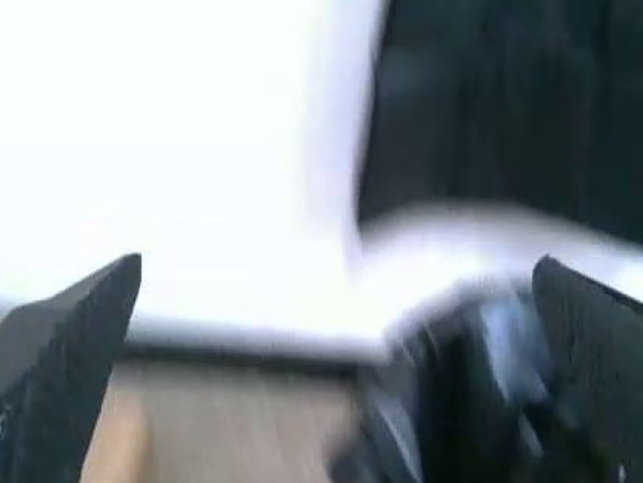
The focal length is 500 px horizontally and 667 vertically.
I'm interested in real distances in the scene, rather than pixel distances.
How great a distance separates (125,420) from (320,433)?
0.661ft

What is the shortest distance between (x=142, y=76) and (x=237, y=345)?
0.249 metres

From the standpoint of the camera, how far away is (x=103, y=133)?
0.461m

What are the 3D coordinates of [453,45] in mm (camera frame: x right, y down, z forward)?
(100, -111, 389)

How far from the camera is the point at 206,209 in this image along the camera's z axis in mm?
511

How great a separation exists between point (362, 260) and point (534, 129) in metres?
0.201

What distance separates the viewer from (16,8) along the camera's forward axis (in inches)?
15.71

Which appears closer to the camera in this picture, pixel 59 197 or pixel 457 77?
pixel 457 77

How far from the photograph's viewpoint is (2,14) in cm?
40.1

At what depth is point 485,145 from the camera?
449mm

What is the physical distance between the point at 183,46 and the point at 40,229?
9.32 inches

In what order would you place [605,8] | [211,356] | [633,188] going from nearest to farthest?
1. [605,8]
2. [633,188]
3. [211,356]

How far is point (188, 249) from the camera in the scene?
53.8cm

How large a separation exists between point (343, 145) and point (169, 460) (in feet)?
0.943

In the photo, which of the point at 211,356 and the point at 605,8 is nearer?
the point at 605,8

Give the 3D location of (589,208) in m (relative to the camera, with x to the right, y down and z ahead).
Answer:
(0.249, -0.022, 0.475)

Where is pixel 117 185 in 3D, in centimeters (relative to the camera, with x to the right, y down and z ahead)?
(-20.5, -4.2, 49.2)

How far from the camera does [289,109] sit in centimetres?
45.7

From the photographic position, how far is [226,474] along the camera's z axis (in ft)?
1.574

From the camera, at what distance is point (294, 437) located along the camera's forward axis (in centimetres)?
51.6

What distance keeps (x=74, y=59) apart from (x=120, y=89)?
4.1 centimetres

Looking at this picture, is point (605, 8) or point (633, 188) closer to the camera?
point (605, 8)

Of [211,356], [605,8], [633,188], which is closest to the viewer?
[605,8]
